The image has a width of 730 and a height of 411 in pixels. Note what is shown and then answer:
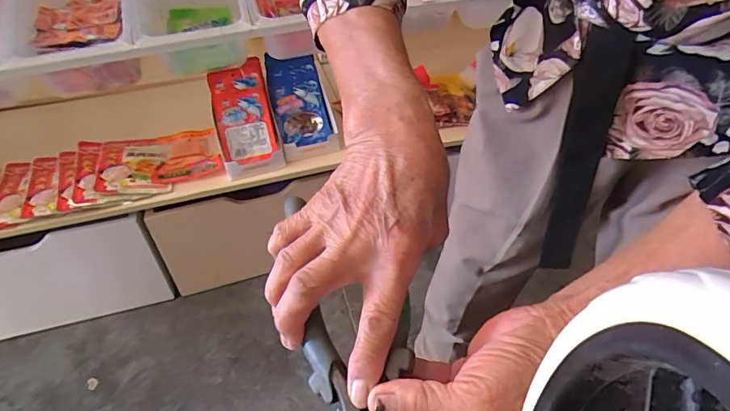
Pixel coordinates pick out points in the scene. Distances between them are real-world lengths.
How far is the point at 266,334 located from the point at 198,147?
0.445m

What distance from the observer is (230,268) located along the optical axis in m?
1.135

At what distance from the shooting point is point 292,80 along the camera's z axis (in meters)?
1.018

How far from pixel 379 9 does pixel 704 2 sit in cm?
18.0

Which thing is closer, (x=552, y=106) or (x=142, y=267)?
(x=552, y=106)

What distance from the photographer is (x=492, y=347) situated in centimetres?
22.4

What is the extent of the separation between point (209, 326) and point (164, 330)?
9.6 centimetres

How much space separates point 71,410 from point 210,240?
16.58 inches

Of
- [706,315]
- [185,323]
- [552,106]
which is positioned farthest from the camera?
[185,323]

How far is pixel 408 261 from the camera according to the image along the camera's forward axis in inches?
9.59

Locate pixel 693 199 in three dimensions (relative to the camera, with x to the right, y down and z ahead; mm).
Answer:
(179, -3, 246)

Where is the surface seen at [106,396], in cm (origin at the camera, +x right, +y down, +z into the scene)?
(-52.2, 38.4, 91.9)

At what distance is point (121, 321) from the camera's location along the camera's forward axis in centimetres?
103.7

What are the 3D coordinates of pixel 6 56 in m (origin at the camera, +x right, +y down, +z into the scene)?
(-0.551, -0.230, 0.684)

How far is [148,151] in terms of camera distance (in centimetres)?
95.9

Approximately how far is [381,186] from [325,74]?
41.81 inches

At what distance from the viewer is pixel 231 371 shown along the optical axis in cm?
96.4

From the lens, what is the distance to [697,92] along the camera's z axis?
1.094 ft

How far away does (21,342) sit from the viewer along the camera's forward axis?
1011mm

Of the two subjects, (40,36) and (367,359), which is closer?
(367,359)

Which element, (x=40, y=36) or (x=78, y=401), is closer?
(x=40, y=36)

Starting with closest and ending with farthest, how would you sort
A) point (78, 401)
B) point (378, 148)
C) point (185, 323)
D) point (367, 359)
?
point (367, 359) < point (378, 148) < point (78, 401) < point (185, 323)

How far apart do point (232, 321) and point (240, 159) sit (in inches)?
15.58
